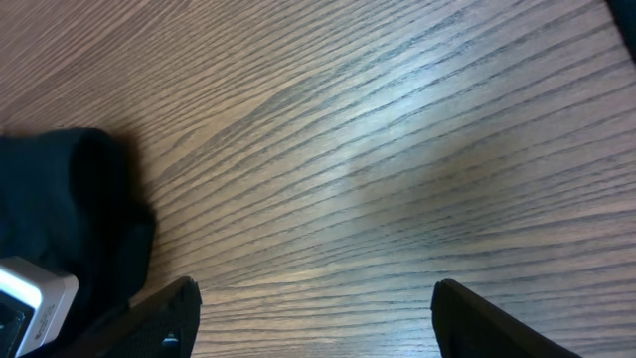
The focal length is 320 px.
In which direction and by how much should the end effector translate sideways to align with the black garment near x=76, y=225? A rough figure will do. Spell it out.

Left: sixteen centimetres

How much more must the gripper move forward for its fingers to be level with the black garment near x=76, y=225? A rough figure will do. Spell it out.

Eleven centimetres

